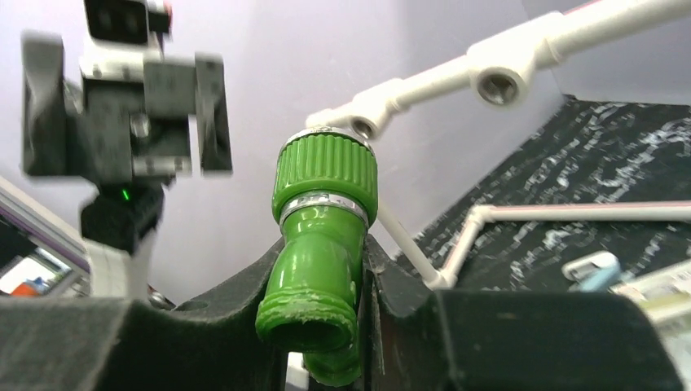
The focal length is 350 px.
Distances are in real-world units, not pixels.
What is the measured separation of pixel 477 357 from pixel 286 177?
3.65 inches

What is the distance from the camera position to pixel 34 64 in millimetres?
232

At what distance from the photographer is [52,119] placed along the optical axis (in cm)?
21.0

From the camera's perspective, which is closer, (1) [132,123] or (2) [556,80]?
(1) [132,123]

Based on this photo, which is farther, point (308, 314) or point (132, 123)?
point (132, 123)

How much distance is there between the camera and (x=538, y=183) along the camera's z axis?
0.696 metres

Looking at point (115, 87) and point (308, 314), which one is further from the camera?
point (115, 87)

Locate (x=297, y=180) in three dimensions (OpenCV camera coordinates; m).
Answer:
(-0.016, -0.006, 0.112)

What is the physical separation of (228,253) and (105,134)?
542mm

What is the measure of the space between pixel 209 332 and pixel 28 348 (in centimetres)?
2.0

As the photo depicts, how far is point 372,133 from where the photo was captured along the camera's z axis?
14.37 inches

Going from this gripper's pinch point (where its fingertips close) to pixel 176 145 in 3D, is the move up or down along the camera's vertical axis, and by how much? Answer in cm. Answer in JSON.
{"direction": "up", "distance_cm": 6.2}

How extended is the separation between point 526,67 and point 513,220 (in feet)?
1.606

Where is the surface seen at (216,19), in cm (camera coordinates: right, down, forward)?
(-23.4, -32.3, 63.2)

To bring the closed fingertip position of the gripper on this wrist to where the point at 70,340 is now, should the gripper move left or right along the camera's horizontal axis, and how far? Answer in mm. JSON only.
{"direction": "left", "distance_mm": 17}

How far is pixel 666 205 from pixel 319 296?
602mm

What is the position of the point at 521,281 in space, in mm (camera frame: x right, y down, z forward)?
(278, 131, 559)

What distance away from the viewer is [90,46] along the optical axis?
278 mm

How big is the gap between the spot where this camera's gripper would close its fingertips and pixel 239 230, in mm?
652

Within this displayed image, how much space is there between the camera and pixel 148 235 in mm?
403

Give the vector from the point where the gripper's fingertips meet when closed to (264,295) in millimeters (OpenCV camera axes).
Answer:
(-13, 7, -61)

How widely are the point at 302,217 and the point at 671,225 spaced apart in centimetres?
59.2

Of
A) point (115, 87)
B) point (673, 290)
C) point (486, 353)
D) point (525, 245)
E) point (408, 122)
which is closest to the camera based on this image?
point (486, 353)

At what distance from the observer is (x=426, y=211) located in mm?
876

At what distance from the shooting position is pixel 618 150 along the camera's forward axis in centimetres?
63.2

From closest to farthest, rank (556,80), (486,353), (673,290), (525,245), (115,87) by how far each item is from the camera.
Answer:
(486,353), (115,87), (673,290), (525,245), (556,80)

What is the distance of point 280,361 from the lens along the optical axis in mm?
97
